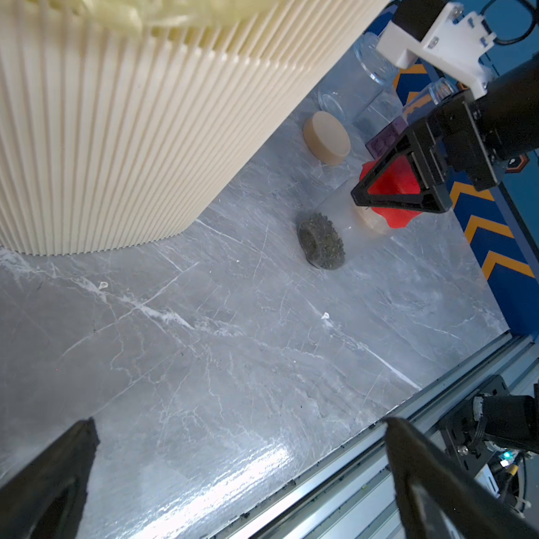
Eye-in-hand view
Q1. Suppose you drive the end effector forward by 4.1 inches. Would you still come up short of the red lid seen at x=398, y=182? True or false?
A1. true

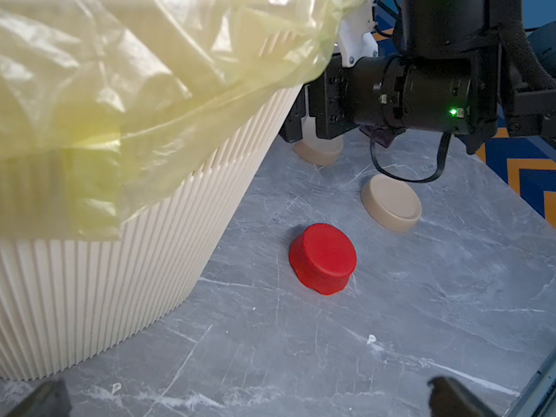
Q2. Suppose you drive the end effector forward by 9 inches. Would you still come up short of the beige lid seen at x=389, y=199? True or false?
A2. true

